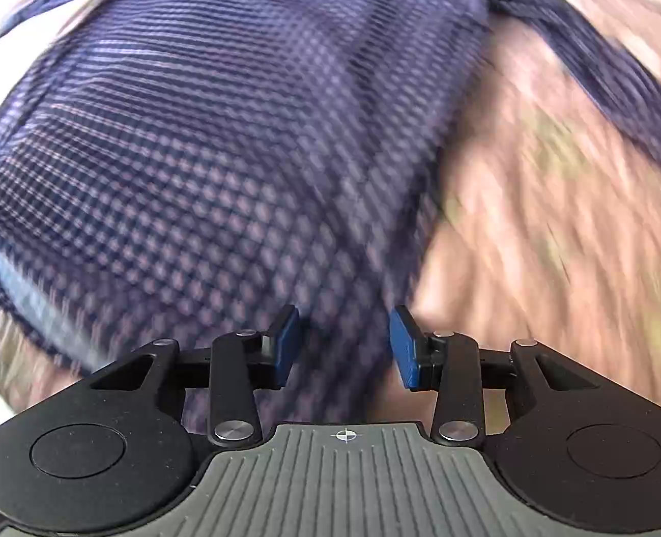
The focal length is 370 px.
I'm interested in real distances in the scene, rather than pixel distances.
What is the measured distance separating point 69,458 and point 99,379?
0.090 feet

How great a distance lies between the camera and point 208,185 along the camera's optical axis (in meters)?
0.170

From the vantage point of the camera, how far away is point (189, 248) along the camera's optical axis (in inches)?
6.23

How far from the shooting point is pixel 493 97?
19.0 cm

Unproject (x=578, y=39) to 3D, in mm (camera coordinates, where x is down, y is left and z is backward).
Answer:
(-177, -195, -211)

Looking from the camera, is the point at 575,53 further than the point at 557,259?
Yes

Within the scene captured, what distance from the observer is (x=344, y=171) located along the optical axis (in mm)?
170

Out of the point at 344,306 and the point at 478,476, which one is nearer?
the point at 478,476

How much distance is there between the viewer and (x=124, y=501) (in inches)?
1.62

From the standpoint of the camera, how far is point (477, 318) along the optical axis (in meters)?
0.142

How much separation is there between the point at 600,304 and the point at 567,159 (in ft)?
0.267

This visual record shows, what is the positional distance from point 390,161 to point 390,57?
3.21 inches

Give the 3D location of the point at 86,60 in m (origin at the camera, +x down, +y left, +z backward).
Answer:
(-0.171, 0.214, -0.239)

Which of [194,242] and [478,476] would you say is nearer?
[478,476]

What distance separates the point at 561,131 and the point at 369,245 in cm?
13.4

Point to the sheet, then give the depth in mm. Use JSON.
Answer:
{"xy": [572, 229], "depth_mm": 152}

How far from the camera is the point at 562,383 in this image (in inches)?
2.84

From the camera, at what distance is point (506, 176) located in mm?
167
